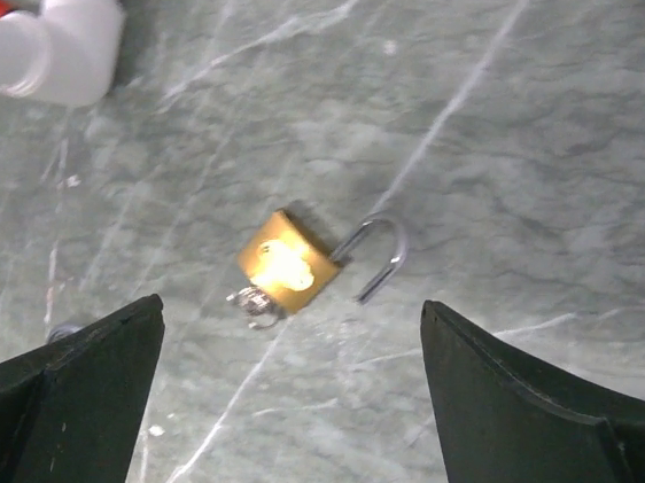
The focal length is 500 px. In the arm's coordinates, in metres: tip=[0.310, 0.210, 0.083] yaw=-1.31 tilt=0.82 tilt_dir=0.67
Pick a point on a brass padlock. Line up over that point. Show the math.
Brass padlock: at (287, 263)
Spot straight below the gripper: (361, 268)
Gap right in the image ≈ -0.028 m
Gap up in the image ≈ 0.002 m
Image right, in the arm's axes = (cos(yaw), sin(yaw)) = (cos(-1.31), sin(-1.31)) = (0.258, -0.966)
Image up, in the arm's axes = (-sin(yaw), cos(yaw)) = (0.966, 0.258)
Move = gap right × image right + gap up × image up = -0.028 × (0.258, -0.966) + 0.002 × (0.966, 0.258) = (-0.005, 0.028) m
Target = tip + move = (0.310, 0.210) + (-0.005, 0.028) = (0.305, 0.238) m
Length of the move = √((-0.005)² + 0.028²) = 0.028 m
Lined up to begin with (within 0.02 m)? 0.028 ≥ 0.02, so no
